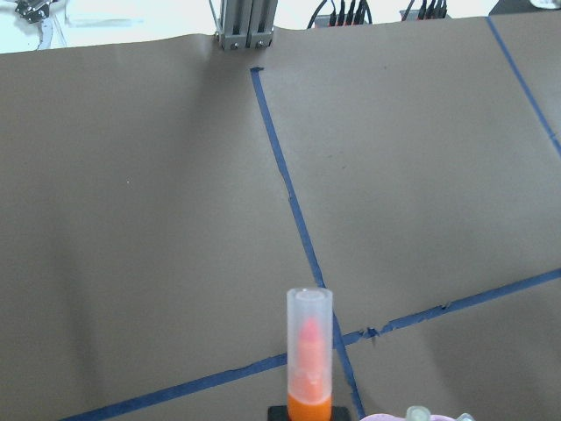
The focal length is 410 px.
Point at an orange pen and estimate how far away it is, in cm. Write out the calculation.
Position in the image: (308, 304)
Endpoints: (287, 354), (330, 354)
Apparent size = 330 - 287 = 43 px
Physical size ≈ 1.5 cm
Distance = focal length * physical size / apparent size = 410 * 1.5 / 43 = 14.3 cm
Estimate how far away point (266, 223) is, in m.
0.445
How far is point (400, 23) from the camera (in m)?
0.606
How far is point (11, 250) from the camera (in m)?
0.385
